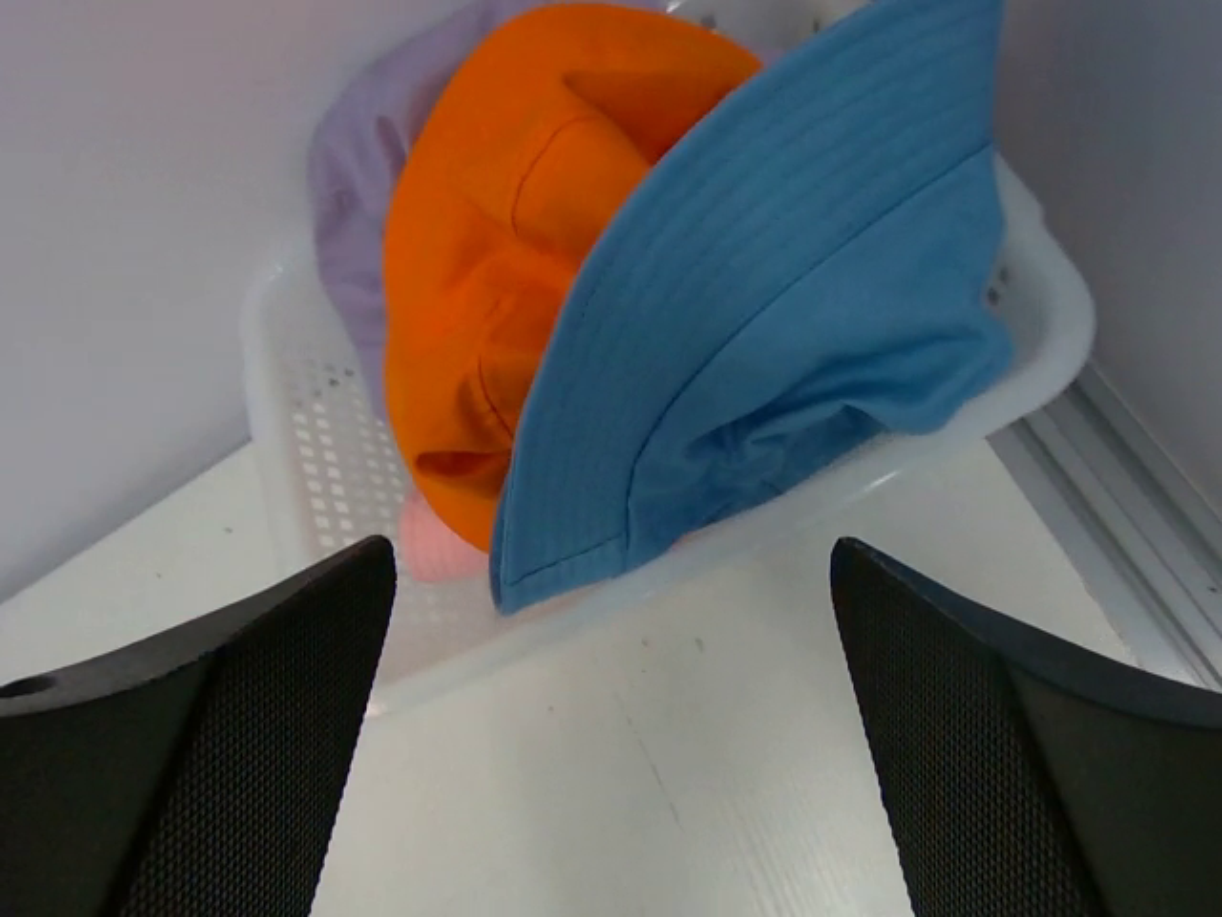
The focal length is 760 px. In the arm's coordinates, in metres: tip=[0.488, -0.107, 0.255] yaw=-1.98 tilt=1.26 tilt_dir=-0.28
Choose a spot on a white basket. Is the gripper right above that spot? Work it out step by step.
White basket: pixel (316, 449)
Going straight down, the gripper lands at: (797, 648)
Error right in the image ≈ -0.228 m
Error up in the image ≈ 0.102 m
Image right, in the arm's axes = (cos(yaw), sin(yaw)) = (cos(-1.98), sin(-1.98)) = (-0.398, -0.917)
Image up, in the arm's axes = (-sin(yaw), cos(yaw)) = (0.917, -0.398)
Move = error right · image right + error up · image up = -0.228 · (-0.398, -0.917) + 0.102 · (0.917, -0.398) = (0.184, 0.168) m
Goal = tip + move = (0.488, -0.107) + (0.184, 0.168) = (0.672, 0.061) m
Length of the move = √(0.184² + 0.168²) = 0.249 m
Lined up (within 0.02 m)? 0.249 ≥ 0.02, so no
